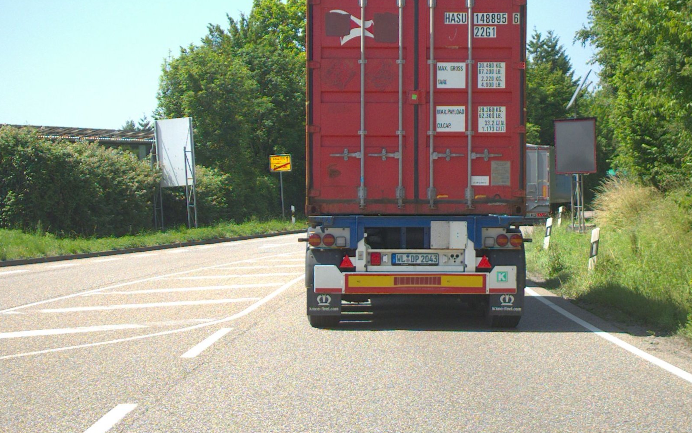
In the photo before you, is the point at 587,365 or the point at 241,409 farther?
the point at 587,365

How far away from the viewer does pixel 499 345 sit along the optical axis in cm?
1529

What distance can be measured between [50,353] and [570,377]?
5021mm

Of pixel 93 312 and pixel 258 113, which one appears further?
pixel 258 113

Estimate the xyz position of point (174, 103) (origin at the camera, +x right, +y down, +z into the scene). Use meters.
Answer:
(-7.40, -4.82, 63.50)

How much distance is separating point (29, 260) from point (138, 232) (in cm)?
1375

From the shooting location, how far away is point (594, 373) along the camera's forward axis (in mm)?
12973

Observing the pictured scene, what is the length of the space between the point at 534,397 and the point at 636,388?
107 cm

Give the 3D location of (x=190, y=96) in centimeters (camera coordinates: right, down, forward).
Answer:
(-652, -496, 6171)

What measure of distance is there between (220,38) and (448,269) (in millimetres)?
50363

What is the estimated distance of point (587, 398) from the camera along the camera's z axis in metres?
11.2

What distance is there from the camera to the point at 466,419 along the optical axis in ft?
33.1

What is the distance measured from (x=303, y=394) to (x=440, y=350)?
3600 mm

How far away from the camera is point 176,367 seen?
1300 centimetres

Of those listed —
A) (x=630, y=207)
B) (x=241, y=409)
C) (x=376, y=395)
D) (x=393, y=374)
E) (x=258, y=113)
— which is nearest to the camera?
(x=241, y=409)

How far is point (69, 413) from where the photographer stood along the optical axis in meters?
10.3

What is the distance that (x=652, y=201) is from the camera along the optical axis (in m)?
36.2

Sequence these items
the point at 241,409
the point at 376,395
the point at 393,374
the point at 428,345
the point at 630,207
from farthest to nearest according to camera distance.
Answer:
the point at 630,207, the point at 428,345, the point at 393,374, the point at 376,395, the point at 241,409

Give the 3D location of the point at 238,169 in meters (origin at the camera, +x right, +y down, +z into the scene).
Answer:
(-4.72, -2.06, 64.90)

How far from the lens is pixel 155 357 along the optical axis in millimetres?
13790

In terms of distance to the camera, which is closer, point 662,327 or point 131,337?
point 131,337

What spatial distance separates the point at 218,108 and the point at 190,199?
8.97 meters

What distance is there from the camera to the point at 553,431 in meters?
9.70
